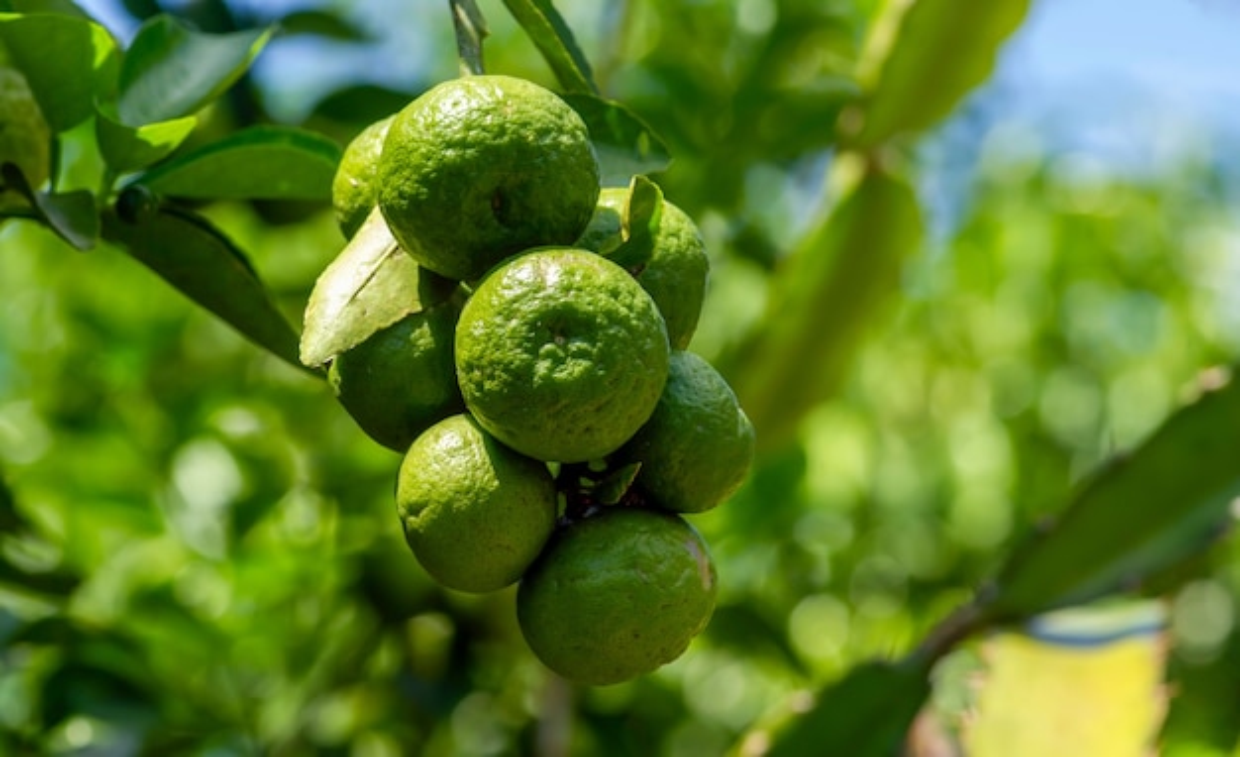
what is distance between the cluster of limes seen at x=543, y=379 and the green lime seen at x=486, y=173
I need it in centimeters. about 4.9 cm
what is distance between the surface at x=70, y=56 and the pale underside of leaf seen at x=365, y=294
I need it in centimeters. about 12.1 cm
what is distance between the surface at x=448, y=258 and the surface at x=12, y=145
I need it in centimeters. about 13.5 cm
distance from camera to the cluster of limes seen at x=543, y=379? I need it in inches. about 18.2 in
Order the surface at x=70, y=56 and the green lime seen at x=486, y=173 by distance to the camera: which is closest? the green lime seen at x=486, y=173
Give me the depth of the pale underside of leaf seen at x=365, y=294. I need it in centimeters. about 48.7 cm
